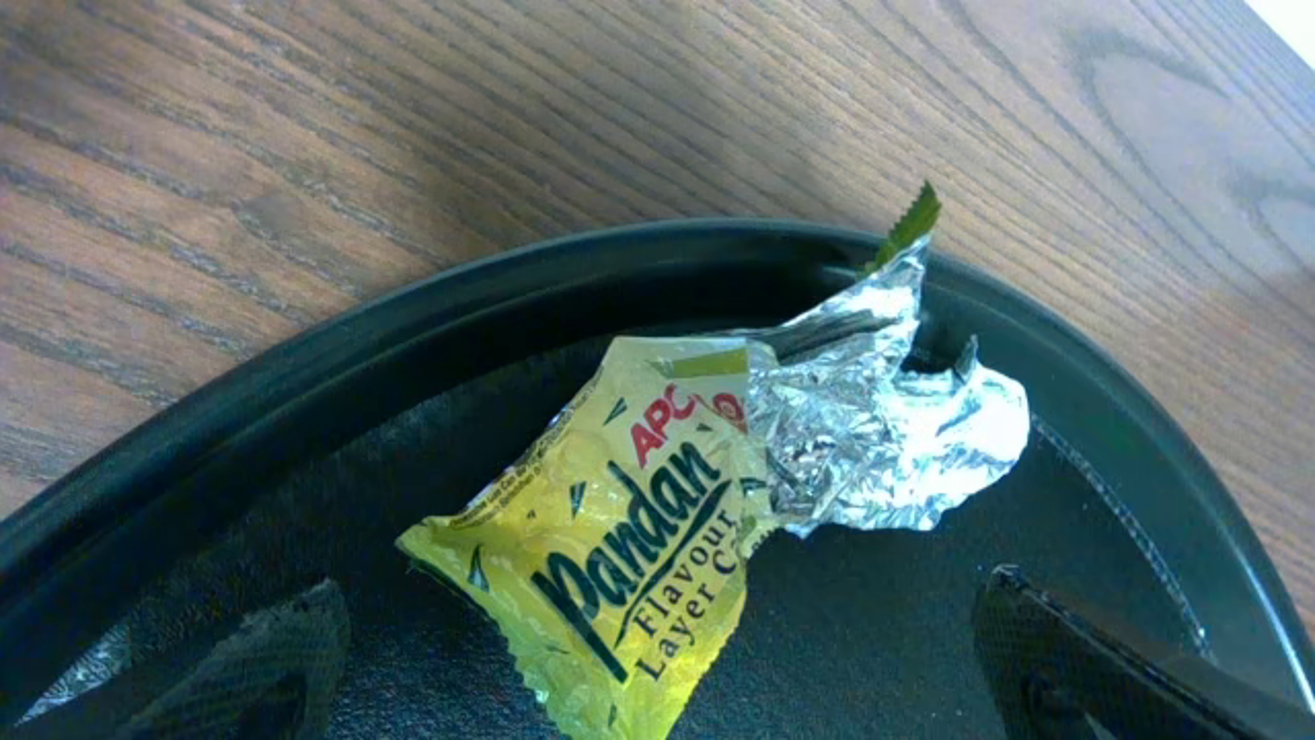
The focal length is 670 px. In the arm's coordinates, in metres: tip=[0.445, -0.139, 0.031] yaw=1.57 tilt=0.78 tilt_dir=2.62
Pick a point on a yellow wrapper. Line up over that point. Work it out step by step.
Yellow wrapper: at (627, 537)
Going straight down, the gripper lands at: (642, 603)
Gap right in the picture ≈ -0.003 m
Gap up in the picture ≈ 0.010 m
Picture right, in the arm's axes = (cos(yaw), sin(yaw)) = (cos(1.57), sin(1.57)) = (0.001, 1.000)
Picture up, in the arm's axes = (-sin(yaw), cos(yaw)) = (-1.000, 0.001)
Move = gap right × picture right + gap up × picture up = -0.003 × (0.001, 1.000) + 0.010 × (-1.000, 0.001) = (-0.010, -0.003) m
Goal = tip + move = (0.445, -0.139) + (-0.010, -0.003) = (0.435, -0.142) m
Distance to move = √((-0.010)² + (-0.003)²) = 0.010 m
Lined up already (within 0.02 m)? 0.010 < 0.02, so yes
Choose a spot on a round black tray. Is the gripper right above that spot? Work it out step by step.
Round black tray: at (188, 473)
Going straight down, the gripper lands at: (642, 603)
Gap right in the picture ≈ -0.062 m
Gap up in the picture ≈ 0.017 m
Picture right, in the arm's axes = (cos(yaw), sin(yaw)) = (cos(1.57), sin(1.57)) = (0.001, 1.000)
Picture up, in the arm's axes = (-sin(yaw), cos(yaw)) = (-1.000, 0.001)
Move = gap right × picture right + gap up × picture up = -0.062 × (0.001, 1.000) + 0.017 × (-1.000, 0.001) = (-0.017, -0.062) m
Goal = tip + move = (0.445, -0.139) + (-0.017, -0.062) = (0.428, -0.201) m
Distance to move = √((-0.017)² + (-0.062)²) = 0.064 m
Lined up (within 0.02 m)? 0.064 ≥ 0.02, so no
